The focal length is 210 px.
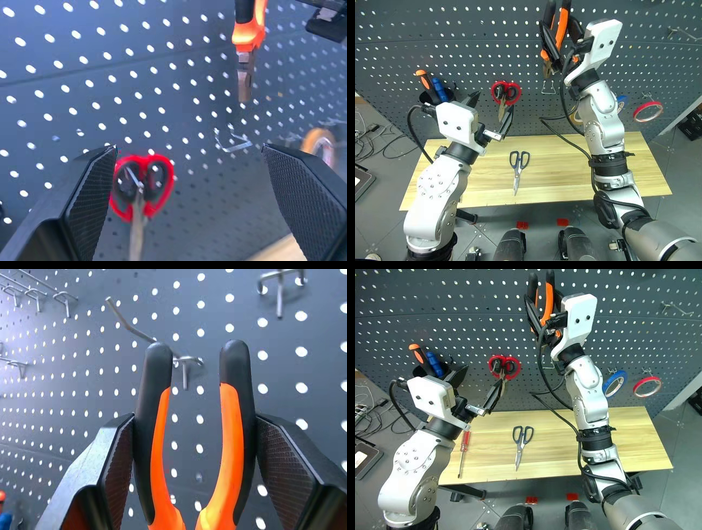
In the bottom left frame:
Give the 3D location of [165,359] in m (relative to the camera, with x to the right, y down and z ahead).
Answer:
(-0.002, -0.017, 0.090)

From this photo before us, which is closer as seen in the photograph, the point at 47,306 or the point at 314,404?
the point at 314,404

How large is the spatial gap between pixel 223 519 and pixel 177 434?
9.5 centimetres

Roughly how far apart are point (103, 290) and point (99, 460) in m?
0.217

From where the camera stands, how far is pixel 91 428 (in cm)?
21.6

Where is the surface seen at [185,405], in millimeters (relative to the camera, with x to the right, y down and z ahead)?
(12, 5, 171)

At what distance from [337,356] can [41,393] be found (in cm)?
29.9

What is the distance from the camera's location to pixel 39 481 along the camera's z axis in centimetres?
25.5

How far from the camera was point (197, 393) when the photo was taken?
167mm

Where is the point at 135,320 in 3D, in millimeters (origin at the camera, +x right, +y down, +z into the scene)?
(-33, -74, 201)

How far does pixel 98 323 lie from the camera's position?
22.5 cm

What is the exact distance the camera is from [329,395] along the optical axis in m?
0.127

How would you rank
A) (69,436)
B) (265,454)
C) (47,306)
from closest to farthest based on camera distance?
1. (265,454)
2. (69,436)
3. (47,306)

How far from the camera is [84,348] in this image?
0.763ft

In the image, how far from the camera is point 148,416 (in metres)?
0.084

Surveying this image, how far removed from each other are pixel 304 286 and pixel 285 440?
121 mm

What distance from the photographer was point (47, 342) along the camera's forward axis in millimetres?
271

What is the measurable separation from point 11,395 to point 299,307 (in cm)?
36.5

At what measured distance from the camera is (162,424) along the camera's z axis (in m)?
0.087

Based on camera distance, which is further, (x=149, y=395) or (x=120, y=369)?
(x=120, y=369)

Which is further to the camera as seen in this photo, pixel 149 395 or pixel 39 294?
pixel 39 294

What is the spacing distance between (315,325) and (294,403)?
0.051 meters

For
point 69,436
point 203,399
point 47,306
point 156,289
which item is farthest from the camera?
point 47,306
